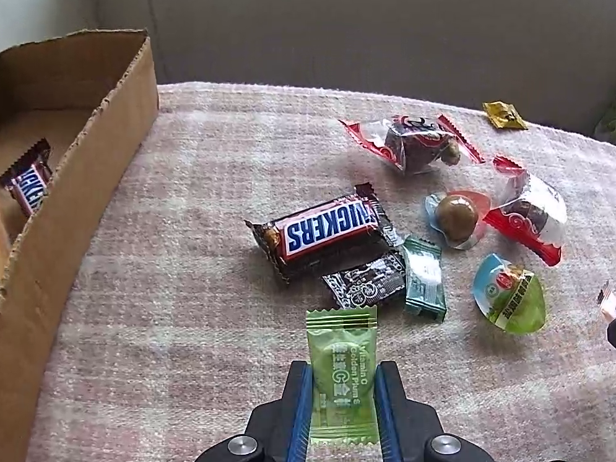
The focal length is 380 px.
### Measure the width of the black sachet from the image. Answer in centimetres.
2.1 centimeters

### Of the green quail egg pack and the yellow candy @ (504, 115), which lies nearer to the camera?
The green quail egg pack

### The cardboard box or the brown egg, which one's closer?
The cardboard box

### which is deeper the green plum candy @ (340, 358) or the black sachet
The black sachet

### how far is the brown egg @ (457, 217) from the green plum candy @ (340, 358) in real life
Answer in centimetres.
12.7 centimeters

### what is distance of the small Snickers to the camera
Answer in centimetres.
15.8 centimeters

### From the camera, how far is the pink checked cloth? Answer in centimetres.
17.3 centimeters

